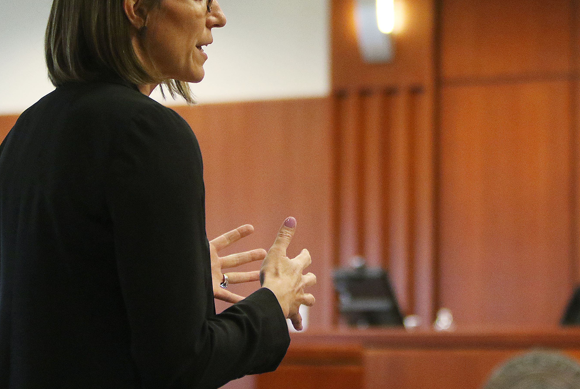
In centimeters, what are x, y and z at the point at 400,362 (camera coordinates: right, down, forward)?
(49, 75, 828)

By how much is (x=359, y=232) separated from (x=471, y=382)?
17.2 ft

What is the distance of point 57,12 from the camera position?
6.83 ft

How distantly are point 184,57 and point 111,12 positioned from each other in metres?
0.12

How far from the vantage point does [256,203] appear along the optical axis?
13.8 m

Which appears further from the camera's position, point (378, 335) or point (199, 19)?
point (378, 335)

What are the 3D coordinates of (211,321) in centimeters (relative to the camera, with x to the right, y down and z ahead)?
(-8, 13, 187)

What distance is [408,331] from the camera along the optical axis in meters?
8.32

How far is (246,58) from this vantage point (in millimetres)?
13832

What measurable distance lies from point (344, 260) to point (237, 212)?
1.04 m

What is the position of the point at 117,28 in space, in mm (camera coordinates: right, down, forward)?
(-186, -179, 1995)

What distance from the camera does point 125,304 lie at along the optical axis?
176cm

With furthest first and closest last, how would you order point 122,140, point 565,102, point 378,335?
point 565,102, point 378,335, point 122,140

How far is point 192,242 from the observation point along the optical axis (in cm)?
178

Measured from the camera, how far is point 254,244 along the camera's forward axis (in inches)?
528

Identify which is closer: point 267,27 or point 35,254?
point 35,254

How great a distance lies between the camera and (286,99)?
44.8ft

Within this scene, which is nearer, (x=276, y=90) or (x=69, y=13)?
(x=69, y=13)

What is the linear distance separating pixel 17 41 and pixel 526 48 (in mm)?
4209

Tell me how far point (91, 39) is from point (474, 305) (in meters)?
11.0

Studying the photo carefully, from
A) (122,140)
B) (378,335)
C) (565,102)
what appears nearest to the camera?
(122,140)

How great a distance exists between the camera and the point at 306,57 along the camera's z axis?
13596 mm

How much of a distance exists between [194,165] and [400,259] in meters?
11.2
